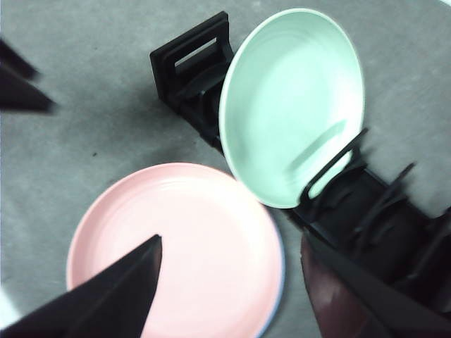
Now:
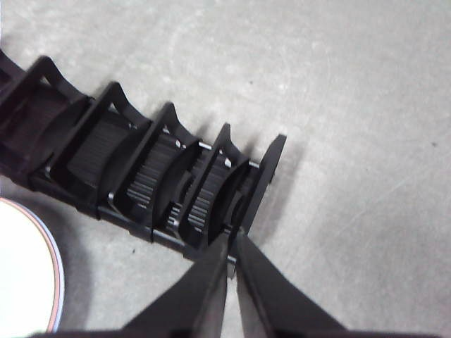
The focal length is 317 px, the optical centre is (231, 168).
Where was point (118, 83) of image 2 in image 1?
[368, 129]
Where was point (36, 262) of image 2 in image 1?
[252, 247]
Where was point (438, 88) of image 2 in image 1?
out of view
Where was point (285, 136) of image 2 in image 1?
out of view
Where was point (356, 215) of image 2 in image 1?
out of view
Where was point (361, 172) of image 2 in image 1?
out of view
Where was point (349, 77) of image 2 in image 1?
out of view
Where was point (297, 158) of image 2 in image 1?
out of view
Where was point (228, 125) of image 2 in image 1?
out of view
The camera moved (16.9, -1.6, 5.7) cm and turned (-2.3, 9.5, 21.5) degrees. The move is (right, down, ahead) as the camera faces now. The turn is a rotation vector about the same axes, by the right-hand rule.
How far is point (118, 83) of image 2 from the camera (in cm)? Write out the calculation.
In image 1: (368, 129)
Lens distortion: small
Corrected for the turn = (368, 129) rotated by (2.3, -9.5, -21.5) degrees = (287, 82)
Disparity in x = 287 − 118 = 169 px
Pixels from centre = 287 − 231 = 56 px
Depth = (focal length × move right − pixels from centre × move ahead) ÷ disparity = (317 × 16.9 − 56 × 5.7) ÷ 169 = (5357.3 − 319.2) ÷ 169 = 5038.1 ÷ 169 = 29.8 cm
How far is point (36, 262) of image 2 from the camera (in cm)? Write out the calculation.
In image 1: (252, 247)
Lens distortion: small
Corrected for the turn = (252, 247) rotated by (2.3, -9.5, -21.5) degrees = (225, 230)
Disparity in x = 225 − 36 = 189 px
Pixels from centre = 225 − 231 = -6 px
Depth = (focal length × move right − pixels from centre × move ahead) ÷ disparity = (317 × 16.9 − (-6) × 5.7) ÷ 189 = (5357.3 − (-34.2)) ÷ 189 = 5391.5 ÷ 189 = 28.5 cm
